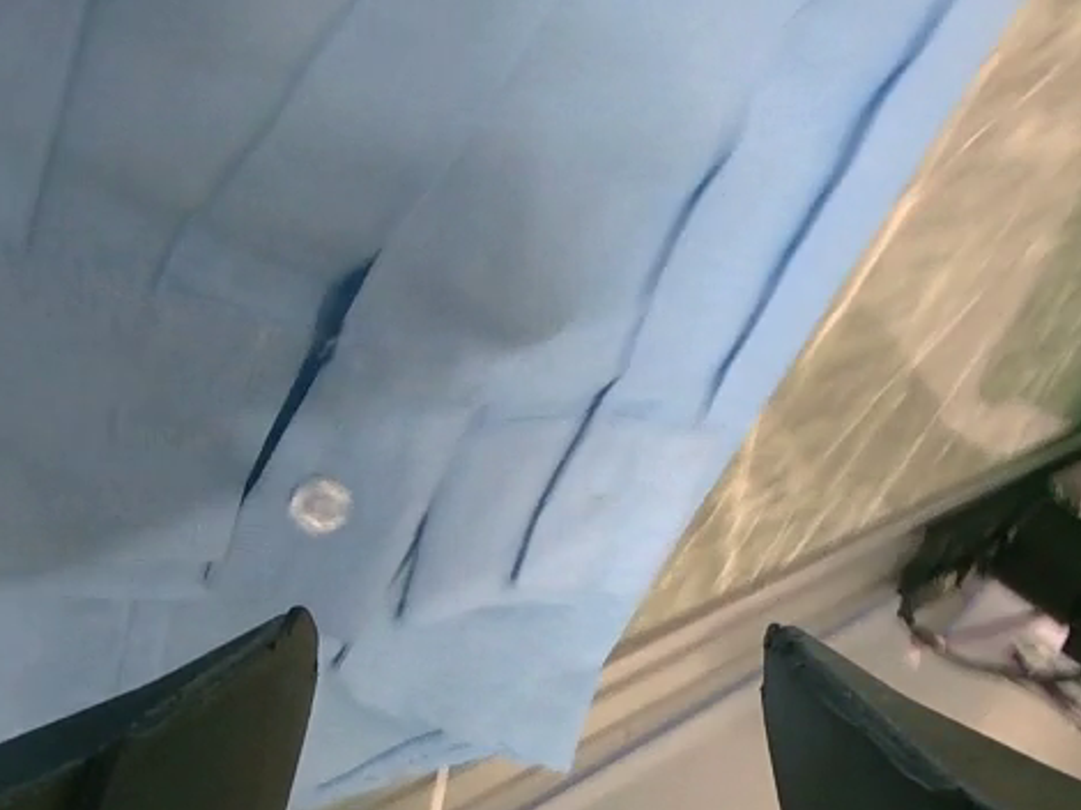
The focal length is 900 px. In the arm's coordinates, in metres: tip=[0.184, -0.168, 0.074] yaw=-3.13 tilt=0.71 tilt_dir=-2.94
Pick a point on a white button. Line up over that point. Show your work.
White button: pixel (323, 502)
Spot straight below the gripper: (362, 466)
Error right in the picture ~ -0.009 m
Error up in the picture ~ -0.006 m
Picture right, in the arm's axes = (cos(yaw), sin(yaw)) = (cos(-3.13), sin(-3.13)) = (-1.000, -0.012)
Picture up, in the arm's axes = (-sin(yaw), cos(yaw)) = (0.012, -1.000)
Move = error right * picture right + error up * picture up = -0.009 * (-1.000, -0.012) + (-0.006) * (0.012, -1.000) = (0.009, 0.006) m
Target = tip + move = (0.184, -0.168) + (0.009, 0.006) = (0.193, -0.162) m
Distance to move = sqrt(0.009**2 + 0.006**2) = 0.011 m
Lined up already (within 0.02 m)? 0.011 < 0.02, so yes
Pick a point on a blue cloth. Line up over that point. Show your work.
Blue cloth: pixel (470, 254)
Spot straight below the gripper: (362, 466)
Error right in the picture ~ 0.027 m
Error up in the picture ~ 0.038 m
Picture right, in the arm's axes = (cos(yaw), sin(yaw)) = (cos(-3.13), sin(-3.13)) = (-1.000, -0.012)
Picture up, in the arm's axes = (-sin(yaw), cos(yaw)) = (0.012, -1.000)
Move = error right * picture right + error up * picture up = 0.027 * (-1.000, -0.012) + 0.038 * (0.012, -1.000) = (-0.027, -0.038) m
Target = tip + move = (0.184, -0.168) + (-0.027, -0.038) = (0.157, -0.206) m
Distance to move = sqrt((-0.027)**2 + (-0.038)**2) = 0.047 m
Lined up already (within 0.02 m)? 0.047 >= 0.02, so no
